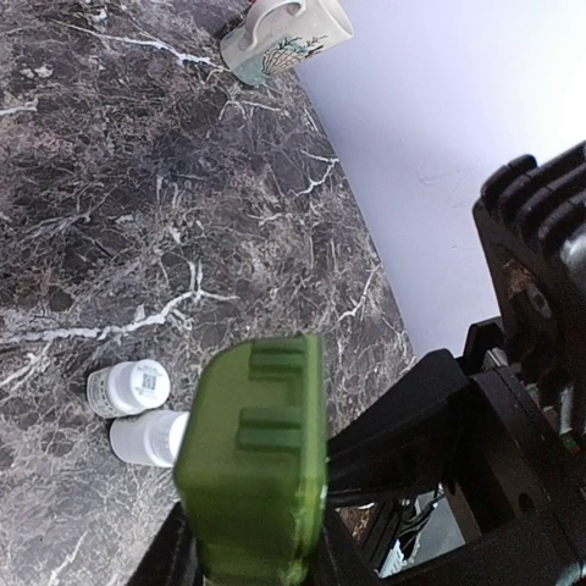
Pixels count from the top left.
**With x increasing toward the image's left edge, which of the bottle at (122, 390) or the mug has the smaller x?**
The mug

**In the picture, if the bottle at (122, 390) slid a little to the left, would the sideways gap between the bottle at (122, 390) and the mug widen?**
Yes

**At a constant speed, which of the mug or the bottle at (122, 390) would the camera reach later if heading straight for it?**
The mug

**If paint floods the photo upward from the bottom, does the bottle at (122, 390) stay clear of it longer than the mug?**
No

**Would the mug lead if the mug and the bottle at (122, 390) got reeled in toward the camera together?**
No

